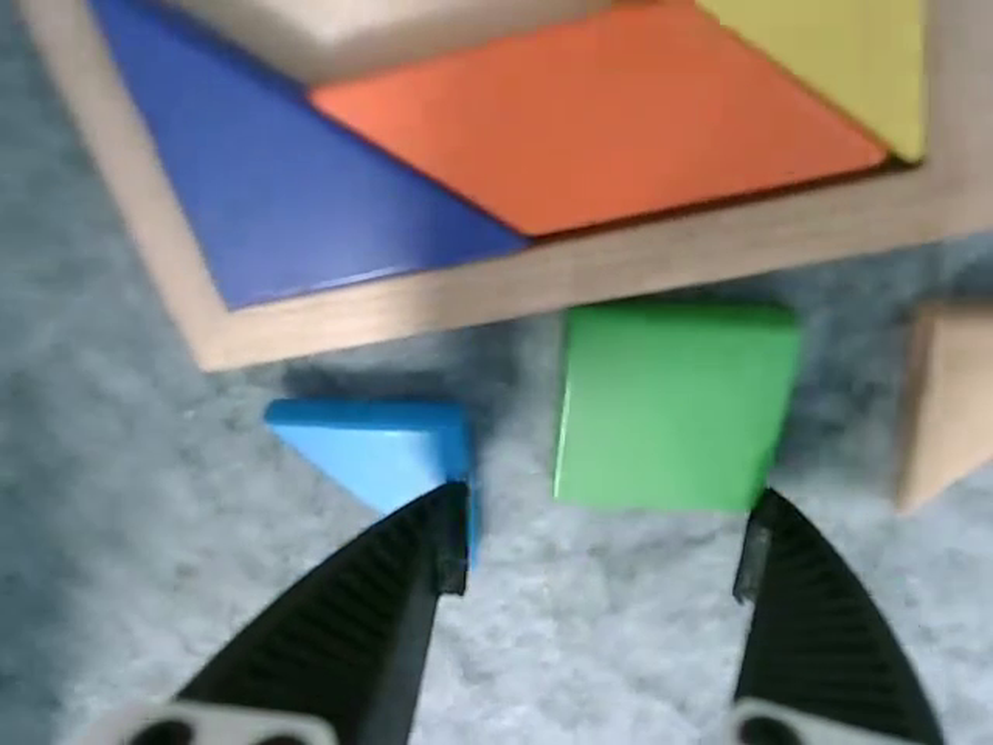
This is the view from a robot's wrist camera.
> Could you tell me the width of the green square seen at (677, 388) (cm)?
3.5cm
